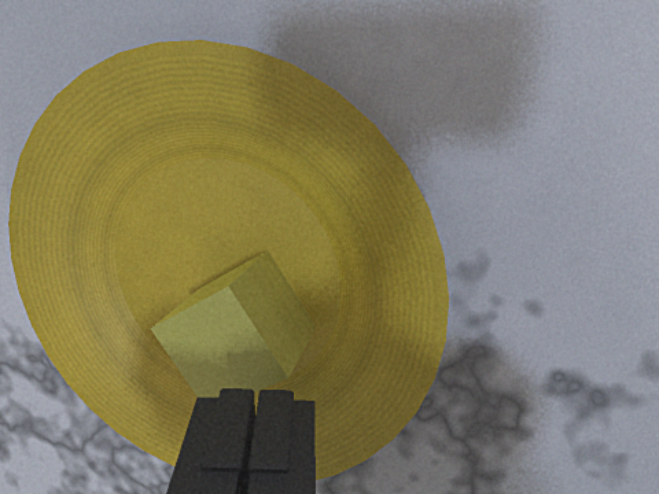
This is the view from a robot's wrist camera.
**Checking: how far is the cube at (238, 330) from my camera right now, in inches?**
4.8 inches

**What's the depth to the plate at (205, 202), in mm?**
145 millimeters

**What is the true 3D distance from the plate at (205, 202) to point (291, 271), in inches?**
1.3 inches

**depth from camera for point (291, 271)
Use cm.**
14.5 centimeters

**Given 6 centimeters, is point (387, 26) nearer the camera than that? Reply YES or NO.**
NO

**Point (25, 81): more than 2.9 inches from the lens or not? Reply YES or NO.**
YES

